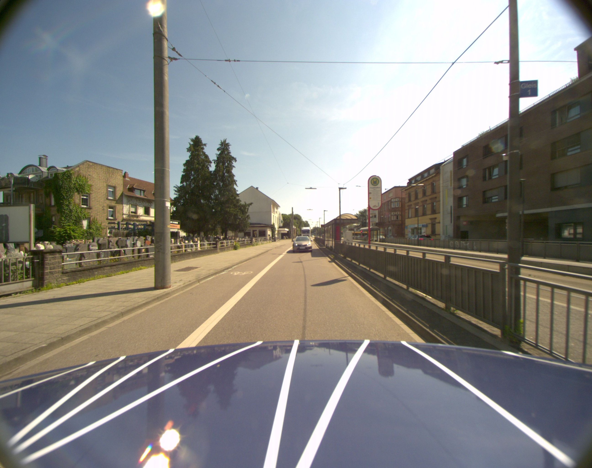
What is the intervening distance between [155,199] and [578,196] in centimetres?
5404

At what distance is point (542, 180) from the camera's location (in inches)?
798

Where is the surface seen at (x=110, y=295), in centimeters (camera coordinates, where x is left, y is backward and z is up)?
(491, -547, -156)

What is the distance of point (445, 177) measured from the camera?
35187 millimetres

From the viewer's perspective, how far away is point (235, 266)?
1101 centimetres

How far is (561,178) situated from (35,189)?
59.7 metres

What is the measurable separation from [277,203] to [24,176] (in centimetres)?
4187

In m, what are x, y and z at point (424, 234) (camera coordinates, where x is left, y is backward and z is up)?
(-25.30, -41.44, 0.41)

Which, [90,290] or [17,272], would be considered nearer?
[17,272]

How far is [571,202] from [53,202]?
180ft

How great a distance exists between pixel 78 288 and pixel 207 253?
841 cm

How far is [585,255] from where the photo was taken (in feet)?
32.2

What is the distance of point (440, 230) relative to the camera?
36.4 m

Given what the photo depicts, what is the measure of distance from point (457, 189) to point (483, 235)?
8.01 metres

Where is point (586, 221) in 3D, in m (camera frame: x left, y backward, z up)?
(-23.75, -17.09, 1.21)

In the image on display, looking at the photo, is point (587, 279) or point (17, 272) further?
point (587, 279)

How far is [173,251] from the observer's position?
42.1 ft

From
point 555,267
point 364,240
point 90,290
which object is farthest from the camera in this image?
point 364,240

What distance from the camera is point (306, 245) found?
18.9 meters

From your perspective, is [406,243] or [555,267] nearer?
[555,267]

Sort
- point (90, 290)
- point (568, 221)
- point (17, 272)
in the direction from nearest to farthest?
point (17, 272)
point (90, 290)
point (568, 221)

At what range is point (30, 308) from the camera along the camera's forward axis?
4465 millimetres

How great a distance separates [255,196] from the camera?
52.6 meters
